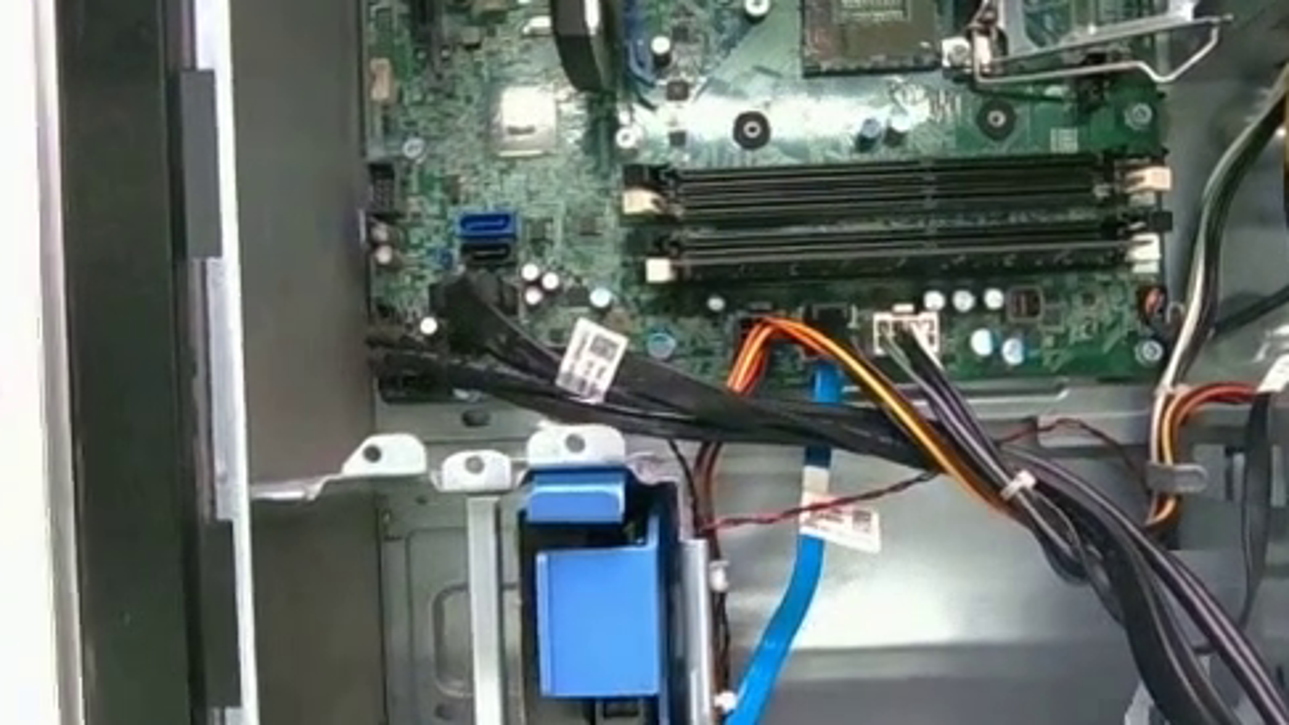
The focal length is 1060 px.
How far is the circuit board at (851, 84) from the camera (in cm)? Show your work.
True span ≈ 24.3 cm
Endpoints: (366, 84), (1152, 84)
Span in the image = 1152 - 366 = 786 px
Depth = focal length * true span / span in the image = 1060 * 24.3 / 786 = 32.8 cm
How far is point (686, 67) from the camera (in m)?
0.33
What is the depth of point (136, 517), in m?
0.17
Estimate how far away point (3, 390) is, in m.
0.35
